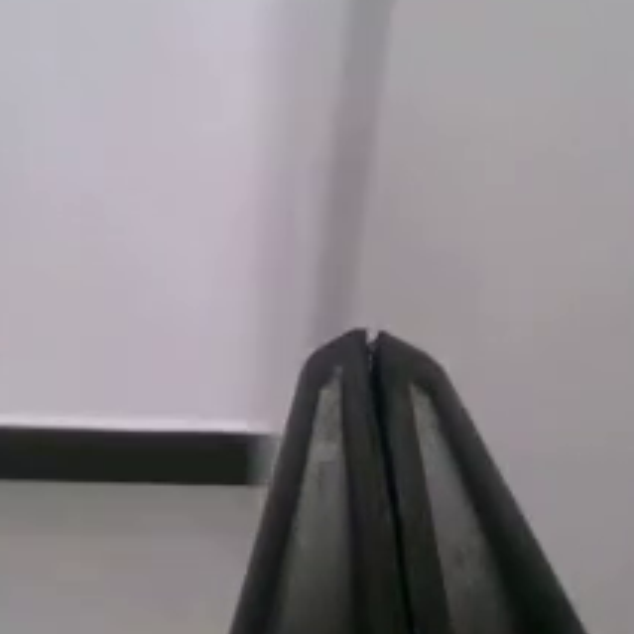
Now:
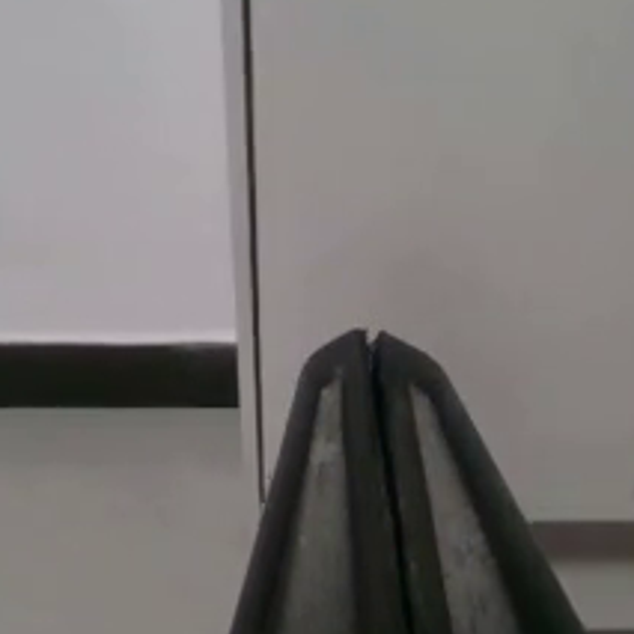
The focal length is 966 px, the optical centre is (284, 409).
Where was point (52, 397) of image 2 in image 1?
[58, 471]
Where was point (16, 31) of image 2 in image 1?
[51, 170]
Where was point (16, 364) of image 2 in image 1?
[26, 443]
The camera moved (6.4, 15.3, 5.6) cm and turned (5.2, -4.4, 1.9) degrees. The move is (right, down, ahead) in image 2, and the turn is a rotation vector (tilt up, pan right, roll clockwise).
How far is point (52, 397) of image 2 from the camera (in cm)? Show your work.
Match in image 1: (58, 471)
Lens distortion: small
Corrected for the turn = (58, 471) rotated by (-5.2, 4.4, -1.9) degrees = (137, 564)
Shift in y = 564 − 397 = 167 px
Pixels from centre = 564 − 409 = 155 px
Depth = (focal length × move down − pixels from centre × move ahead) / shift = (966 × 15.3 − 155 × 5.6) / 167 = (14779.8 − 868) / 167 = 13911.8 / 167 = 83.3 cm
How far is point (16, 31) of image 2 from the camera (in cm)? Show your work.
Match in image 1: (51, 170)
Lens distortion: small
Corrected for the turn = (51, 170) rotated by (-5.2, 4.4, -1.9) degrees = (126, 271)
Shift in y = 271 − 31 = 240 px
Pixels from centre = 271 − 409 = -138 px
Depth = (focal length × move down − pixels from centre × move ahead) / shift = (966 × 15.3 − (-138) × 5.6) / 240 = (14779.8 − (-772.8)) / 240 = 15552.6 / 240 = 64.8 cm
